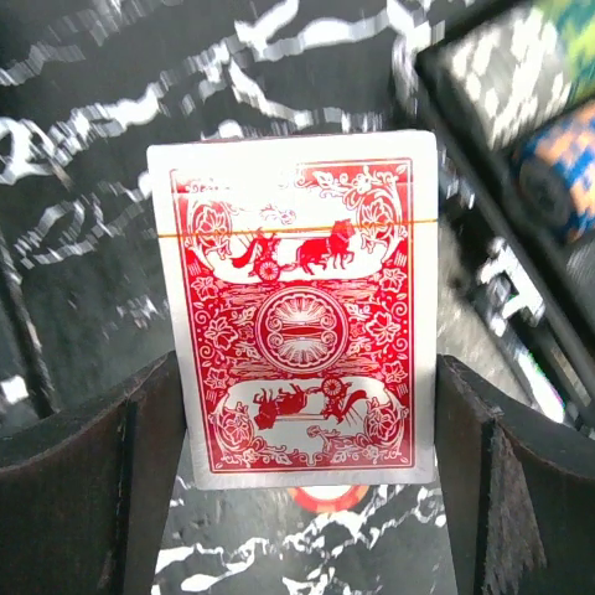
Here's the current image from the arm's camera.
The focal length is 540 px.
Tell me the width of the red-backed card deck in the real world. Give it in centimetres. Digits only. 6.3
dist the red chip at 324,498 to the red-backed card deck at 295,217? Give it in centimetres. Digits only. 15.1
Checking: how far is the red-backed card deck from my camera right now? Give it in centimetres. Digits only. 12.3
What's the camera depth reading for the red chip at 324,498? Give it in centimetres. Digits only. 23.2
